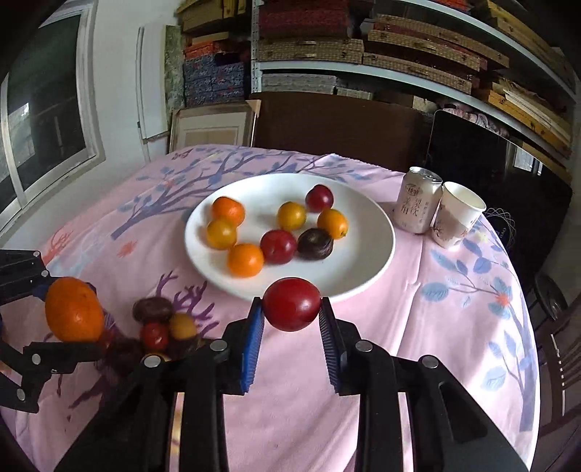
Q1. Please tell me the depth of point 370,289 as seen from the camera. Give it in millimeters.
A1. 228

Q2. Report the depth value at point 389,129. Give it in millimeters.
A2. 845

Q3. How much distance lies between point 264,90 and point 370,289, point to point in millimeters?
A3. 1200

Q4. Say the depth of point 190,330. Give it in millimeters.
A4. 168

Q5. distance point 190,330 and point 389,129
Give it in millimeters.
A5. 1052

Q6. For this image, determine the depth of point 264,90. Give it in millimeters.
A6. 989

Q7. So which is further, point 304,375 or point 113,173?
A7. point 113,173

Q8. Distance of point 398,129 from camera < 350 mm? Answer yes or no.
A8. no

